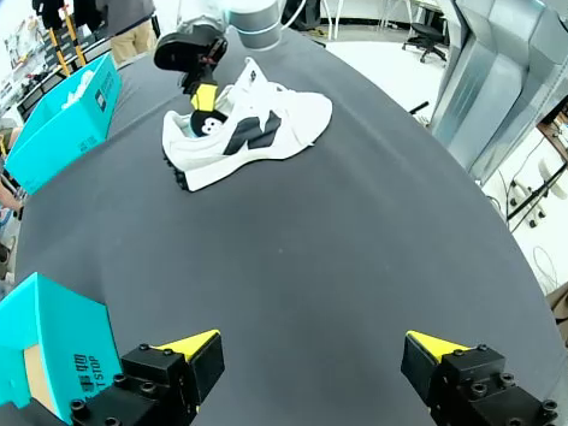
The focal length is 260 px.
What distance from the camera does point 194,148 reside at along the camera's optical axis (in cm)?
33.5

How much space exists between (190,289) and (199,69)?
32.5 cm

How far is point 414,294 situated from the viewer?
283mm

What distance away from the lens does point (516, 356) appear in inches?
8.28

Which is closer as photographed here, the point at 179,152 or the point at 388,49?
the point at 179,152

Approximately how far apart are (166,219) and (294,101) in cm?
27.2

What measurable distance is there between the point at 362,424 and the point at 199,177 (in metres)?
0.402

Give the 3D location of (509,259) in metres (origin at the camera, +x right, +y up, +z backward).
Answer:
(0.374, -0.067, -0.295)

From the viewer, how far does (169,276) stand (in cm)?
31.2

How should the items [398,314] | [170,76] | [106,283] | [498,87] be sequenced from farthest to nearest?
1. [170,76]
2. [498,87]
3. [106,283]
4. [398,314]

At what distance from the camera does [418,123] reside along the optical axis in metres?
0.464

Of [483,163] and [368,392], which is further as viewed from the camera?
[483,163]

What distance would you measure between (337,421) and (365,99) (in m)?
0.586

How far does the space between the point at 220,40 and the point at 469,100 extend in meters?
0.656

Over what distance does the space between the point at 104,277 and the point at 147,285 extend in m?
0.091

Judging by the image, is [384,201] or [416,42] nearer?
[384,201]

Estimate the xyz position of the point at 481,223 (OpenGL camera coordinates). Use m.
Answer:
(0.330, -0.009, -0.333)

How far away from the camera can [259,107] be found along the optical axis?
0.349m

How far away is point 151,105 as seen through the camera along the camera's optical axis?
543 millimetres

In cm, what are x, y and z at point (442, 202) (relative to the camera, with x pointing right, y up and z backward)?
(25.5, 2.2, -35.6)

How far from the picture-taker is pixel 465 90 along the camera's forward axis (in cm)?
52.8

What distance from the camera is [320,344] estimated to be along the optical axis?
260 mm

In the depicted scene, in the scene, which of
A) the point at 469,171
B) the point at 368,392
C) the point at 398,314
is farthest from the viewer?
the point at 469,171
